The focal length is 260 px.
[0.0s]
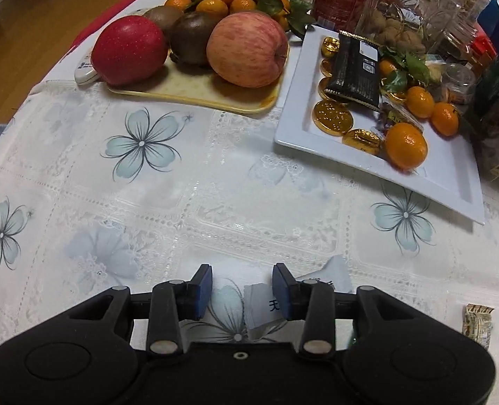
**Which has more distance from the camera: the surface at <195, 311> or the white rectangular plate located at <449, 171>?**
The white rectangular plate located at <449, 171>.

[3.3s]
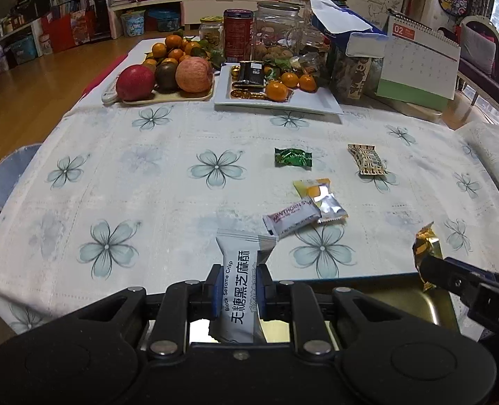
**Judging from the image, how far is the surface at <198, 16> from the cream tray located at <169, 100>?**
198.0 centimetres.

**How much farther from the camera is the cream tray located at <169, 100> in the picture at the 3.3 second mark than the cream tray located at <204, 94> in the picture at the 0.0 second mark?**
22.8 centimetres.

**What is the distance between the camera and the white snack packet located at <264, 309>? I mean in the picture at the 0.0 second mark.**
17.5 centimetres.

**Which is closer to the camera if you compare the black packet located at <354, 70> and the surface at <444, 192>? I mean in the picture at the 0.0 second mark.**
The surface at <444, 192>.

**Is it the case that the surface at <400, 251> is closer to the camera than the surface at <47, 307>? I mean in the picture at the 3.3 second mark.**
No.

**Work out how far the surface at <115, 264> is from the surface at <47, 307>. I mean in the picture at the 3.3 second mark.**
10.5 centimetres.

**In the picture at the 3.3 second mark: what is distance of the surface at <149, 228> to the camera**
29.2 centimetres.

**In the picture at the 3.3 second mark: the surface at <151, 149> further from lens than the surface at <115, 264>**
Yes.

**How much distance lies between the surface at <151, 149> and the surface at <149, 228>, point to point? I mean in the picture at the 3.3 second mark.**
14.7 centimetres.

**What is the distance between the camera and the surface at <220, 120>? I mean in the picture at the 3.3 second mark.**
43.7 centimetres.

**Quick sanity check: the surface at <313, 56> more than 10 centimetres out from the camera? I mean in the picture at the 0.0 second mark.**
Yes.

